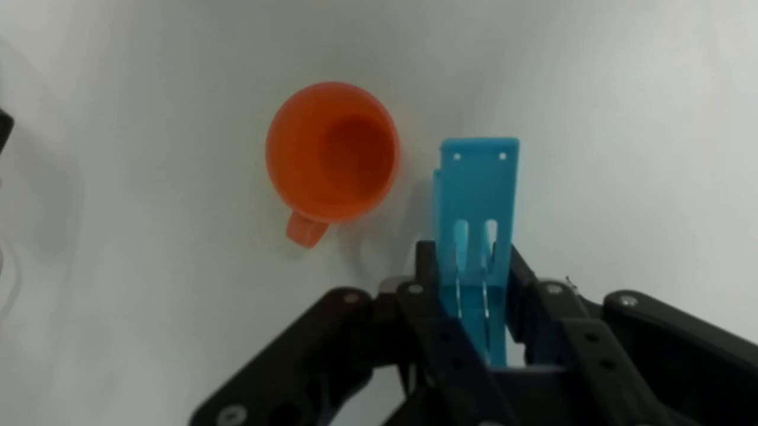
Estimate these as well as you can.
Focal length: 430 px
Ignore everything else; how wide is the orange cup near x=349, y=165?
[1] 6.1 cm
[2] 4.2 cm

[1]

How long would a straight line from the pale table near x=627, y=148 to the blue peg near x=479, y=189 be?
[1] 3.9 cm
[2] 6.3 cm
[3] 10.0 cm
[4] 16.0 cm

[3]

